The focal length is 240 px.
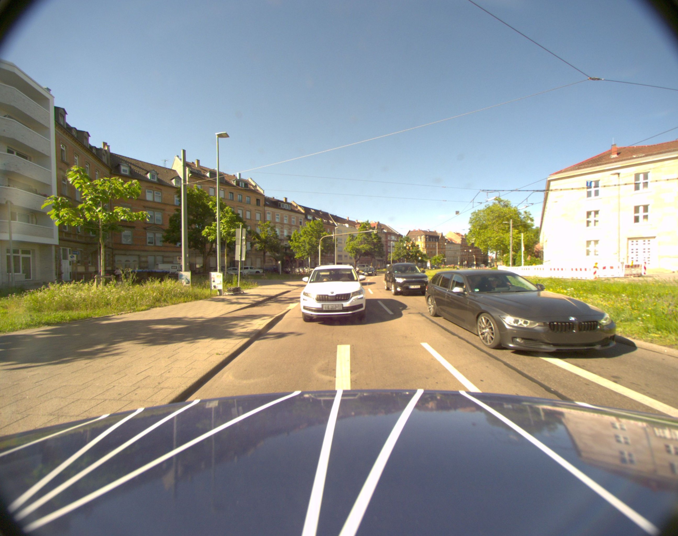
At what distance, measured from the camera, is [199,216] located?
117 feet

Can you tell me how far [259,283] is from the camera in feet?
75.0

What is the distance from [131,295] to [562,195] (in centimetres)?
4292

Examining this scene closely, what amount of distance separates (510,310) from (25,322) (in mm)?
12278

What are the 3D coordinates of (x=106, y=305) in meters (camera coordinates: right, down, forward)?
(-8.15, 1.21, 8.30)

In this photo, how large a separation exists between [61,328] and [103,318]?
1.00 metres

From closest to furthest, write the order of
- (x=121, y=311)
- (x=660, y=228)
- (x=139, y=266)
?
1. (x=121, y=311)
2. (x=660, y=228)
3. (x=139, y=266)

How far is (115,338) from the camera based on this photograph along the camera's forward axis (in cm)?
549

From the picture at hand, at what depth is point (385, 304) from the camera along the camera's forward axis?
1042 cm

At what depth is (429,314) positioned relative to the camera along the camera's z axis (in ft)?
23.7

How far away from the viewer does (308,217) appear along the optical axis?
6774 cm

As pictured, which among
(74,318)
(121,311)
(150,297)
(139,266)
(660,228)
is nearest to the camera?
(74,318)

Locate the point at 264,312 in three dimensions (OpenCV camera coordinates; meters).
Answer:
(-2.91, 1.62, 9.16)

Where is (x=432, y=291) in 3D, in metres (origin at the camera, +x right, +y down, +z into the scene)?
(2.77, 0.63, 7.15)

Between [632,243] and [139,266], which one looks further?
[139,266]

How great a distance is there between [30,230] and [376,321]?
3194 centimetres

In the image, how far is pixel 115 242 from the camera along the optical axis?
35747 millimetres

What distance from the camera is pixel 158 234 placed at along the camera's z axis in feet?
132

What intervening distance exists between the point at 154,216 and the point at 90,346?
44.5m

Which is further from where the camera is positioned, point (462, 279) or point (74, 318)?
point (74, 318)

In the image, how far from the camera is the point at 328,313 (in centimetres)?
604

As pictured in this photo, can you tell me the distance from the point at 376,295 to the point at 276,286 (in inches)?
395

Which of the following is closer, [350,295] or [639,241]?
[350,295]
